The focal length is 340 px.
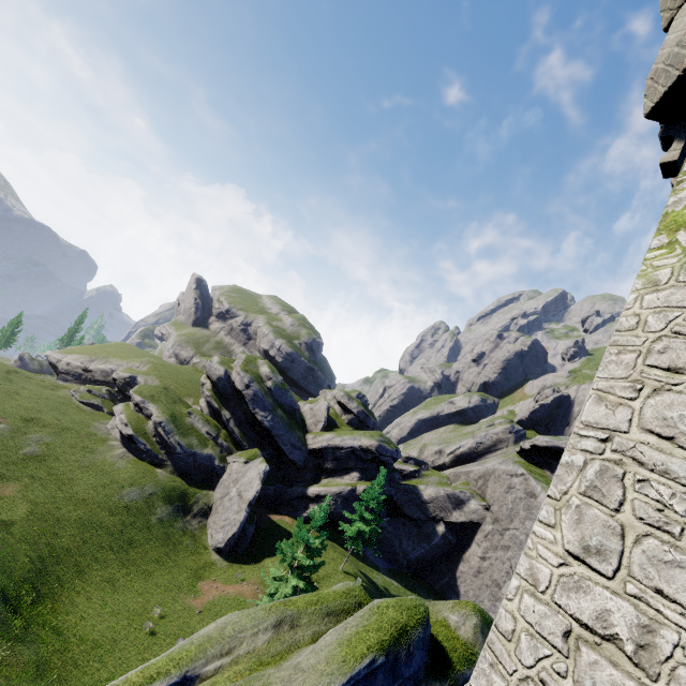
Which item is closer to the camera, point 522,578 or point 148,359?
point 522,578

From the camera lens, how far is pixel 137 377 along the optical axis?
159ft

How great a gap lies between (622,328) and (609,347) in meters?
0.27

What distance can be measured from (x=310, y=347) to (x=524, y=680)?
72.2 meters

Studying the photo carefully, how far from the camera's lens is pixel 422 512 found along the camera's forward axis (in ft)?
144

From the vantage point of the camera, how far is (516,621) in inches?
138

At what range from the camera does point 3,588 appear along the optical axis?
18.8 metres

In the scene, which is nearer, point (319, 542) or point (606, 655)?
point (606, 655)

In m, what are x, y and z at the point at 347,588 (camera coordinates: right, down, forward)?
(0.11, 5.79, 8.07)

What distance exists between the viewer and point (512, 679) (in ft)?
10.7

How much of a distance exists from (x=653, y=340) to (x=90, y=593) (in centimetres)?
3312

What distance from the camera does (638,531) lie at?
3.11 meters

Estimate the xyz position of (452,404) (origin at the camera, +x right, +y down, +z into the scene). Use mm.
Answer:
(24544, 13769, 76625)

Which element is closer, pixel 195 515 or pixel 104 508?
pixel 104 508

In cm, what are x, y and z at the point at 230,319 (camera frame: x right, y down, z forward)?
(-2476, -509, 7581)

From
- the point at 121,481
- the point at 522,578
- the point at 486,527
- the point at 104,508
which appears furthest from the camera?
the point at 486,527

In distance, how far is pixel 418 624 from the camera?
6676mm

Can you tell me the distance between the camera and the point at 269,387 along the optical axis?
45.4m

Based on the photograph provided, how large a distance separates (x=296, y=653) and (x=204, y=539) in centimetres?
3297

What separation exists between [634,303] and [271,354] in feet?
218

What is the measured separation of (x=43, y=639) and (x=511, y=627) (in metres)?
27.0

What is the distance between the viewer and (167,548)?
30.5m

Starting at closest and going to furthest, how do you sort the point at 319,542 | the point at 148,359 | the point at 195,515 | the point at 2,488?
the point at 319,542
the point at 2,488
the point at 195,515
the point at 148,359
